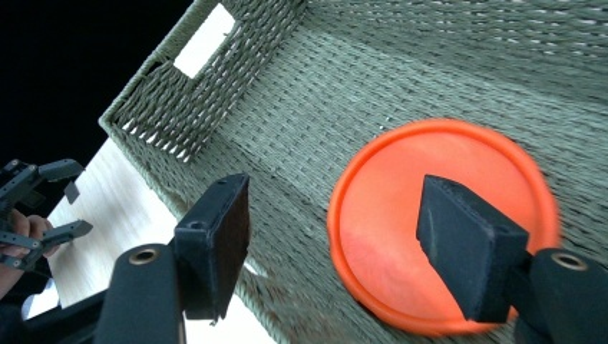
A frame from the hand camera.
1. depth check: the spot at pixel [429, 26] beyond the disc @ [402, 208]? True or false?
True.
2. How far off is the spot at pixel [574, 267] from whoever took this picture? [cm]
6.2 centimetres.
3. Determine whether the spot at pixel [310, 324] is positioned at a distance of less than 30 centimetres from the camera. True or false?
True.
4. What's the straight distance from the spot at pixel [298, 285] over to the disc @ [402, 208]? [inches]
3.8 inches.
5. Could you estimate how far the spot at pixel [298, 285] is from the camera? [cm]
23.4 centimetres.
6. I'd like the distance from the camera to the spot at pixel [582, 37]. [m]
0.208 metres.
